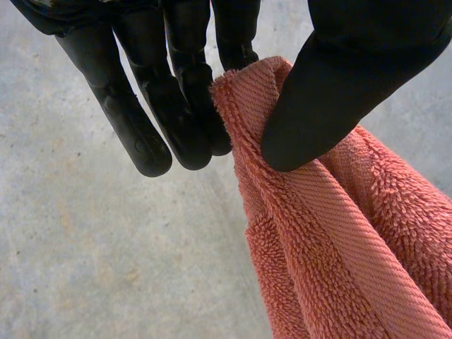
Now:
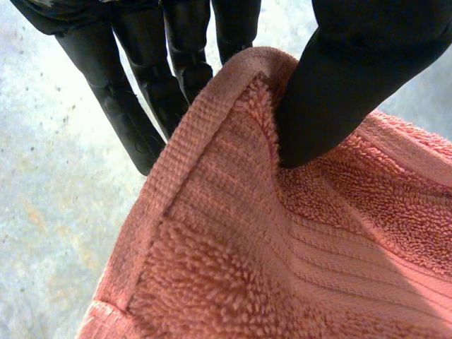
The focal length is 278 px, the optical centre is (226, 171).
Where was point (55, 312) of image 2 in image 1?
[59, 321]
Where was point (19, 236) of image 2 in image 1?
[46, 235]
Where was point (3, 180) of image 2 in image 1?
[46, 179]
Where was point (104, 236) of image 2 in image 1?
[125, 253]
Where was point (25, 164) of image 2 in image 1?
[69, 167]
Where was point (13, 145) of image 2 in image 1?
[63, 148]
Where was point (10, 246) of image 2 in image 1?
[36, 243]
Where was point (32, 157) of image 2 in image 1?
[76, 162]
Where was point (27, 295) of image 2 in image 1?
[39, 297]
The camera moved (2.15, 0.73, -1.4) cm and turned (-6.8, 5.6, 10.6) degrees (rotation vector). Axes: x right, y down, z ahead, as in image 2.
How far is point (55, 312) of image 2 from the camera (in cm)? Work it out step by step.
Same point in image 1: (59, 321)
Lens distortion: small
Without the rotation = (59, 321) rotated by (6.8, -5.6, -10.6) degrees = (60, 318)
Disparity in y = 318 - 312 = 6 px, too small to triangulate
Depth ≈ 60.6 cm
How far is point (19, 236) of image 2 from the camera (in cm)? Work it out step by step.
Same point in image 1: (46, 235)
Lens distortion: small
Without the rotation = (46, 235) rotated by (6.8, -5.6, -10.6) degrees = (24, 240)
Disparity in x = 24 - 19 = 5 px, too small to triangulate
Depth ≈ 62.1 cm
